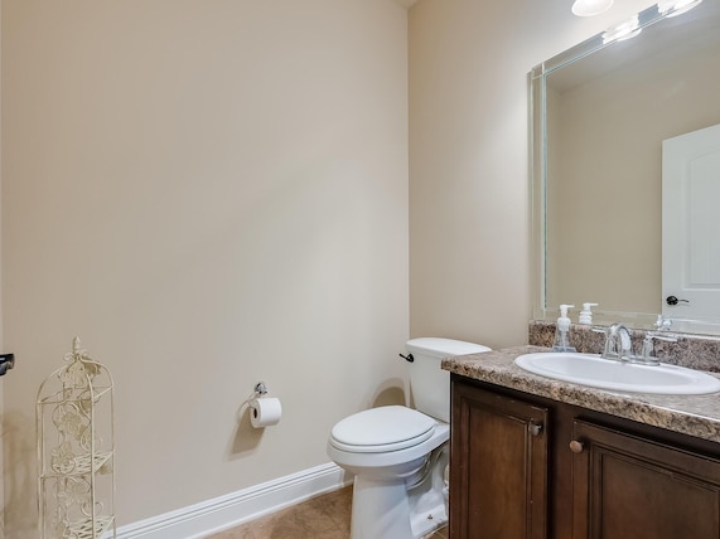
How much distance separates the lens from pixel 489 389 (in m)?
1.18

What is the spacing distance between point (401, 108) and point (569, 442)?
195cm

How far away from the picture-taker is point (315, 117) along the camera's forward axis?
6.38 feet

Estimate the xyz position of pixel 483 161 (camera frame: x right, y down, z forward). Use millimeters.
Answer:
(599, -525, 1836)

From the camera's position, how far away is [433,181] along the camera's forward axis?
213cm

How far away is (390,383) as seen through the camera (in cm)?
221

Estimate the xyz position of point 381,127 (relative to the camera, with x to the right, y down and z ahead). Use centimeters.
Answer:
(12, -83, 220)

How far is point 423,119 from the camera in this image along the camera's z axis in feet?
7.20

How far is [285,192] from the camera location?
1843 millimetres

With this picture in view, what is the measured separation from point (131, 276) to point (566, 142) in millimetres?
1838

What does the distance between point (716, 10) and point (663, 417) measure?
49.4 inches

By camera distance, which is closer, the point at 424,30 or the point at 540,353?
the point at 540,353

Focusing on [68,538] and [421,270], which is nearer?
[68,538]

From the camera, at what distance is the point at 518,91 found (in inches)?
66.3

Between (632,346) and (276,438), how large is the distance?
5.01ft

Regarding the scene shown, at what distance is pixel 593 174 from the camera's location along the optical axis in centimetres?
149

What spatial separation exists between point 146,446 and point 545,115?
214 cm

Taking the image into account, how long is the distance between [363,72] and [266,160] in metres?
0.83

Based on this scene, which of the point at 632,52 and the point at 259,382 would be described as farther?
the point at 259,382

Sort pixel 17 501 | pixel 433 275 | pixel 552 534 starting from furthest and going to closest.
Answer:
pixel 433 275, pixel 17 501, pixel 552 534

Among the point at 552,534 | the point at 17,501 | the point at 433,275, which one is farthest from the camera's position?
the point at 433,275

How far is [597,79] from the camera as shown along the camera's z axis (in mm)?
1457

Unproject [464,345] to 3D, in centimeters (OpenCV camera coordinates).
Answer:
(49, 36, 176)
